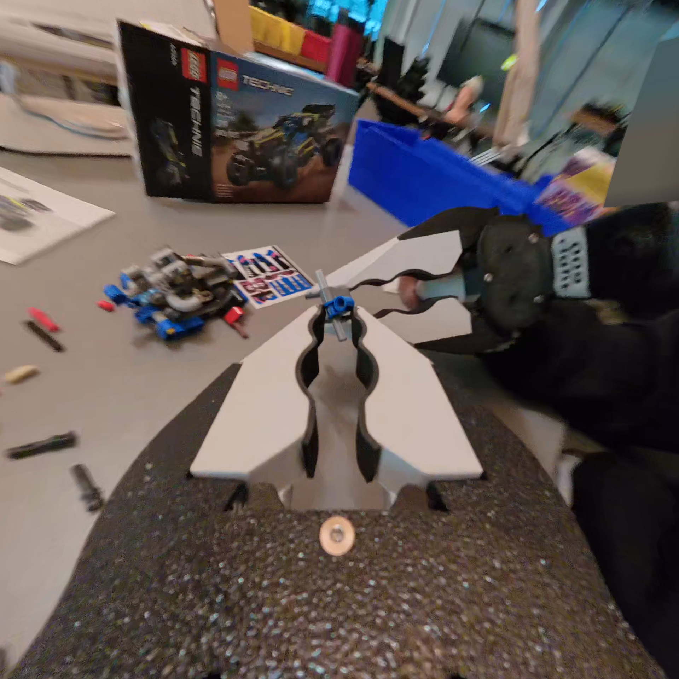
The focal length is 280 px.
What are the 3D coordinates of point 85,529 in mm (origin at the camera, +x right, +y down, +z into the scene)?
(-116, 87, 130)

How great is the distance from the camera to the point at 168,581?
4.5 cm

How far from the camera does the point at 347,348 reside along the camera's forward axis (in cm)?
26.2

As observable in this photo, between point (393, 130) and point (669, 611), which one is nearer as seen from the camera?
point (669, 611)

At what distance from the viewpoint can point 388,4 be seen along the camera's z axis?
15.989 feet

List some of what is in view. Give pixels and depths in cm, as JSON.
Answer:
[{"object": "table", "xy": [110, 386], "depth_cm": 17.5}, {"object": "half-built car", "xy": [176, 294], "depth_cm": 19.7}, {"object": "blue connector", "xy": [338, 304], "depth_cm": 14.2}]

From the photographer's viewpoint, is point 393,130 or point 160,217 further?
point 393,130

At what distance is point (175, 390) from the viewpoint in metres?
0.186

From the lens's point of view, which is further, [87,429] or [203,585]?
[87,429]

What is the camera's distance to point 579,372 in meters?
0.267

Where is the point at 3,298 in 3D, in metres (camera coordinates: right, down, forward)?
(-0.225, -0.027, 0.190)

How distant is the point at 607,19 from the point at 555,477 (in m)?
7.183

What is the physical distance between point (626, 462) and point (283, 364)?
363mm

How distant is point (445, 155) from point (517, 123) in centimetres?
72.2

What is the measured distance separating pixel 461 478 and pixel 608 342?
301 millimetres

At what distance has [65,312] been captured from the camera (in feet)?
0.649

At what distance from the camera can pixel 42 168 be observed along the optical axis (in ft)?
0.975

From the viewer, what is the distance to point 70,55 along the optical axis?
256 millimetres
